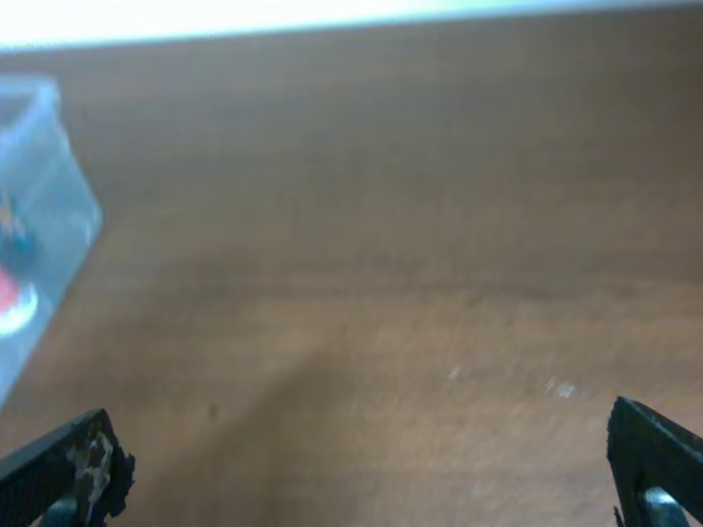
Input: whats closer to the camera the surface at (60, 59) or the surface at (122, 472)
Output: the surface at (122, 472)
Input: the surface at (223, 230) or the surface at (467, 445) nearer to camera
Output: the surface at (467, 445)
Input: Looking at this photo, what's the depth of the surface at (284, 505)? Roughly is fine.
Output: 22 centimetres
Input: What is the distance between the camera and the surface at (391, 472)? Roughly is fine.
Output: 22 centimetres
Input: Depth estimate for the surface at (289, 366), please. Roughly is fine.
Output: 26 centimetres
